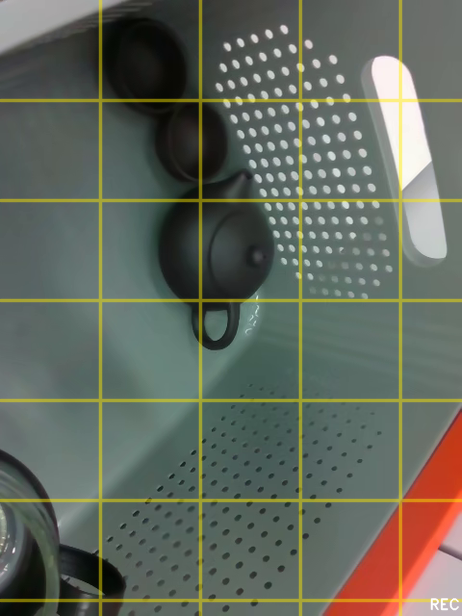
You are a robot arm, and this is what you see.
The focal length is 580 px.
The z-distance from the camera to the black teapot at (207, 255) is 352mm.
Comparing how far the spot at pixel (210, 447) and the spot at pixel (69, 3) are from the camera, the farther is the spot at pixel (210, 447).
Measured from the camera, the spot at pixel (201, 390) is 420mm away.
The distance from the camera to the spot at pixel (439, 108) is 273mm.
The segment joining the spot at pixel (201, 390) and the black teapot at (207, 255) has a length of 113mm.
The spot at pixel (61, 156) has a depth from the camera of 328mm.
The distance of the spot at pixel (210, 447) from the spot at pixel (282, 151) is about 189mm.
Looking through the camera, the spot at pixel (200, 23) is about 327mm away.
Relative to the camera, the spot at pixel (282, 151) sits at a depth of 351mm.
